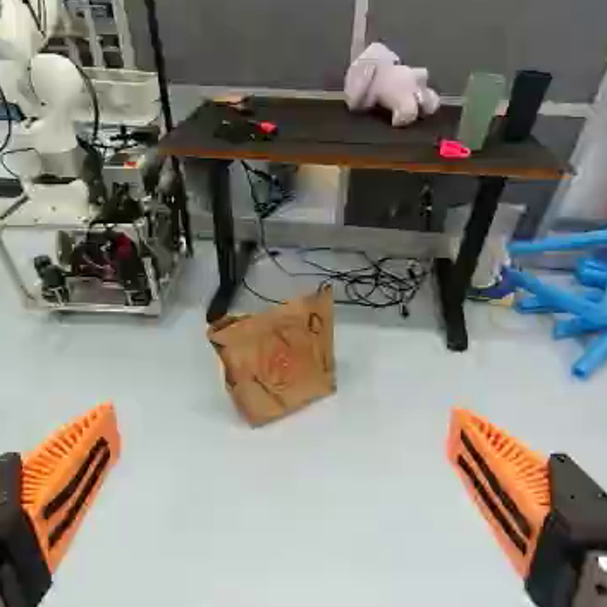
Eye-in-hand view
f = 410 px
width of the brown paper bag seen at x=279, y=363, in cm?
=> 34.0 centimeters
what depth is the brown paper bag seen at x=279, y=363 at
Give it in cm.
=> 117.0 centimeters
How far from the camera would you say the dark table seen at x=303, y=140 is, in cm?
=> 117.1 centimeters
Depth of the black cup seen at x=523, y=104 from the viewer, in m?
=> 1.100 meters
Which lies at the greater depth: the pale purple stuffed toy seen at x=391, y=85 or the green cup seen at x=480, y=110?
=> the pale purple stuffed toy
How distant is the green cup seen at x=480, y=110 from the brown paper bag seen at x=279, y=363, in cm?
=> 84.2 centimeters
